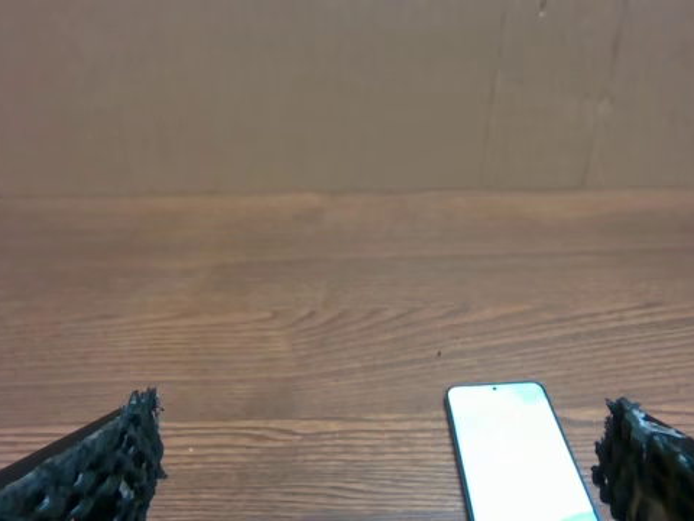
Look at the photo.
Question: Is the phone at (x=518, y=465) beyond where the jaws end up after a 29 cm advance along their pointing direction? Return JSON.
Answer: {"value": false}

Question: Looking at the image, is the phone at (x=518, y=465) situated on the gripper's left or right? Return JSON.
Answer: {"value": "right"}

Question: In the camera's picture, would you move the gripper up or down to point at the phone at (x=518, y=465)? Return JSON.
Answer: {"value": "down"}

